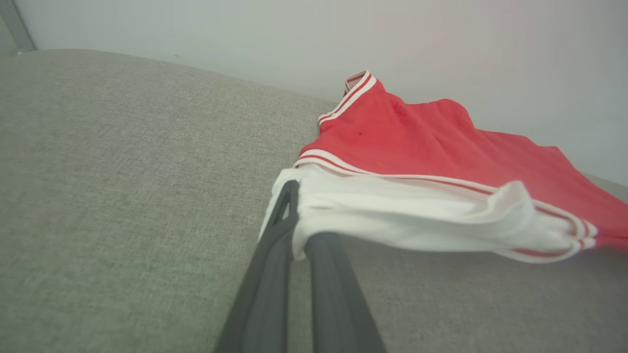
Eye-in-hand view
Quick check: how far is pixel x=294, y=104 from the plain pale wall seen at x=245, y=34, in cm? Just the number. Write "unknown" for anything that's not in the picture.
22.6

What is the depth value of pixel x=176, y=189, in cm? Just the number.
15.7

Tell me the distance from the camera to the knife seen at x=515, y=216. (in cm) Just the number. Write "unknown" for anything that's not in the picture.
unknown

